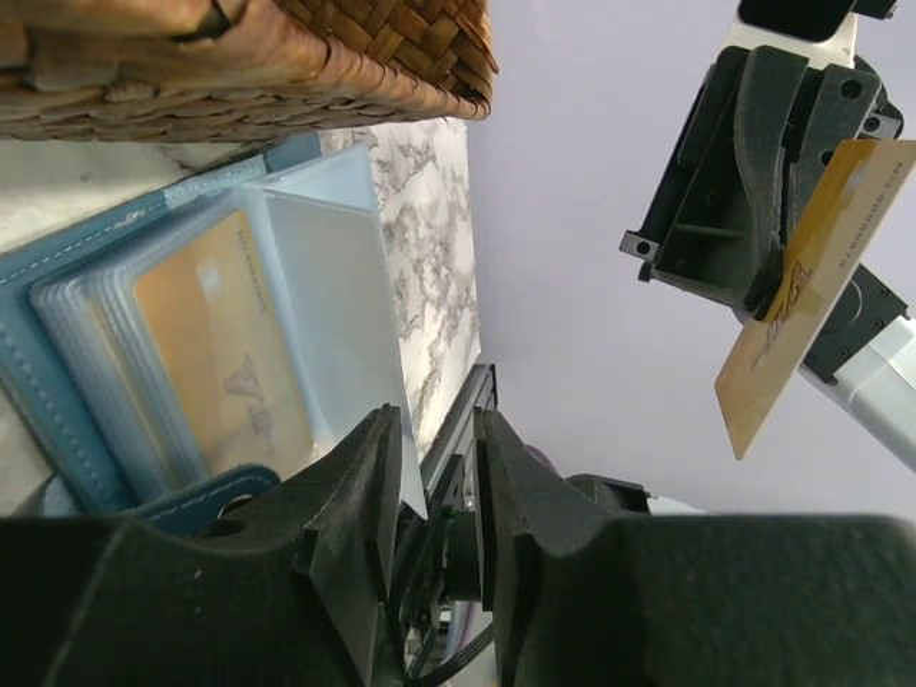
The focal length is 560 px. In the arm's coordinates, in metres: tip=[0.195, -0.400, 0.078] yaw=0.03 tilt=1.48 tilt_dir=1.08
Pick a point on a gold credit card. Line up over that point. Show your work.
Gold credit card: pixel (866, 172)
Where the gripper would land: (262, 422)
Offset right in the picture ≈ -0.003 m
Offset up in the picture ≈ 0.060 m
Picture right, in the arm's axes = (cos(yaw), sin(yaw)) = (cos(0.03), sin(0.03)) = (1.000, 0.030)
Picture up, in the arm's axes = (-sin(yaw), cos(yaw)) = (-0.030, 1.000)
Move = offset right × picture right + offset up × picture up = -0.003 × (1.000, 0.030) + 0.060 × (-0.030, 1.000) = (-0.005, 0.060) m
Target = tip + move = (0.195, -0.400) + (-0.005, 0.060) = (0.190, -0.340) m
Length of the move = √((-0.005)² + 0.060²) = 0.060 m
Lined up before the move (within 0.02 m)? 0.060 ≥ 0.02, so no
